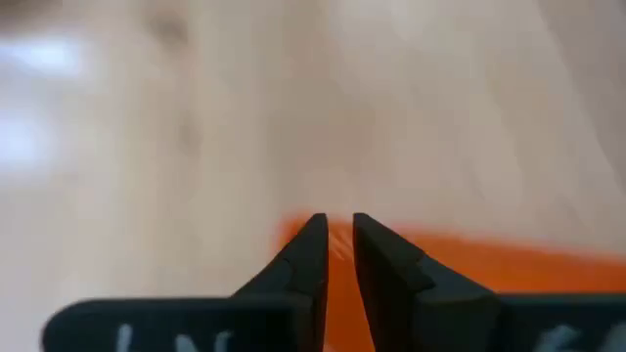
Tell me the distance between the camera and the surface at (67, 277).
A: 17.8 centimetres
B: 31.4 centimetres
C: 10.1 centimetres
A
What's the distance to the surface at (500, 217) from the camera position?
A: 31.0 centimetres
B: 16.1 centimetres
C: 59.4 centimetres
B
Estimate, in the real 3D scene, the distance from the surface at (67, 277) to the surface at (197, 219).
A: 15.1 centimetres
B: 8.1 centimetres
B
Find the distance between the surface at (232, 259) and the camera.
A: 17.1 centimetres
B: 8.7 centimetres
A
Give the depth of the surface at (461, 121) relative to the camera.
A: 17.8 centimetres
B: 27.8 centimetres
A
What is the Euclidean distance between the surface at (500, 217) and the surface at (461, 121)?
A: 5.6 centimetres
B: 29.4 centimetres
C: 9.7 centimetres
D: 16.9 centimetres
A
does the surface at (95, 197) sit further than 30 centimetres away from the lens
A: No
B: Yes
A
